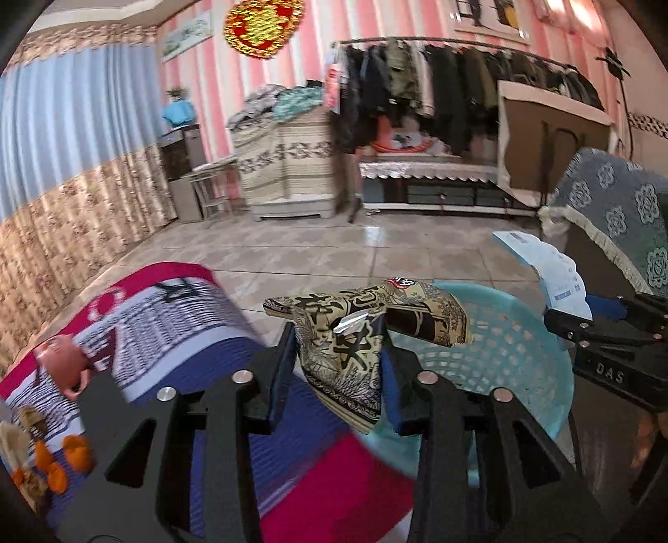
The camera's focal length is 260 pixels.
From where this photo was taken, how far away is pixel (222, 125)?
2.16 m
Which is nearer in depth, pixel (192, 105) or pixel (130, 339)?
pixel (130, 339)
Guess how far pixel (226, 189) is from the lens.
2.33 m
